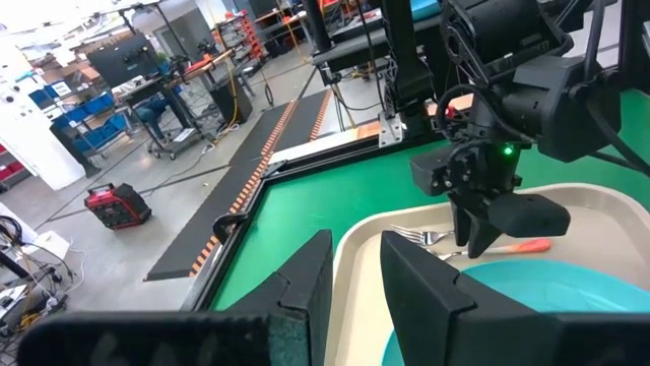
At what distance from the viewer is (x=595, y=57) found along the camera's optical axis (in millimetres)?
227

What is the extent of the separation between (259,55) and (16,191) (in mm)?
5243

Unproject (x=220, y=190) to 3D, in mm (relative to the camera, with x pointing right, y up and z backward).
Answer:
(-1152, -44, -3532)

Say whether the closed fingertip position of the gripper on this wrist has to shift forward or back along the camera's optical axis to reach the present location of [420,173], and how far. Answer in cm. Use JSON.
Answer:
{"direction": "forward", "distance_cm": 23.3}

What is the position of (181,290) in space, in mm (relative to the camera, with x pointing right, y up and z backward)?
(-1086, -766, -2418)

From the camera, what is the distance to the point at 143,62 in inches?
190.17

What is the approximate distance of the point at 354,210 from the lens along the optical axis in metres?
0.65

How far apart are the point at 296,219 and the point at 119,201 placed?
3.60 meters

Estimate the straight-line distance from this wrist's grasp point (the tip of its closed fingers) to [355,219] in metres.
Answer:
0.53

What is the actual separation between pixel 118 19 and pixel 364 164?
6.00 m

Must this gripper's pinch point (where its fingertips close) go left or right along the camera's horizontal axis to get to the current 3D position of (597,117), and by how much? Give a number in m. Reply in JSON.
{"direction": "right", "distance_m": 0.185}

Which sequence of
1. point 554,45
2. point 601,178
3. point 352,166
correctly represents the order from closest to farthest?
point 554,45 → point 601,178 → point 352,166

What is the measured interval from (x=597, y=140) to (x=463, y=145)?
103mm

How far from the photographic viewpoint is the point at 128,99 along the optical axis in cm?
484.4

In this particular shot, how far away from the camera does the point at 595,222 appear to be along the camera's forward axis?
0.42 meters

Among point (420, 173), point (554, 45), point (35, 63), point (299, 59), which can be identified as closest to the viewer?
point (554, 45)

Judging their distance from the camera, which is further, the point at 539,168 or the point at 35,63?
the point at 35,63

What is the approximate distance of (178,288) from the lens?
245.2 cm

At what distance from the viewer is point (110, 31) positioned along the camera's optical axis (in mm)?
5038

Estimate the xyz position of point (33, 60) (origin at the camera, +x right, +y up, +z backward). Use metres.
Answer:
(-4.501, 1.921, -4.962)

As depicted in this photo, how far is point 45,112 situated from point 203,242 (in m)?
4.47

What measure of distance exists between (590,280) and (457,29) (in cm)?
27.9

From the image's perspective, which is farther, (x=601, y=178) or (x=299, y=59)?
(x=299, y=59)

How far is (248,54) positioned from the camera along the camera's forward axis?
5.99 meters

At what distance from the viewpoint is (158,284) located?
2.59 metres

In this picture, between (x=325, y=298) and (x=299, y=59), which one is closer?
(x=325, y=298)

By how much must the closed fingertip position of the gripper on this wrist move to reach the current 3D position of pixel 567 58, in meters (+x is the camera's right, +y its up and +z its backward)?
(0.171, 0.116, -0.136)
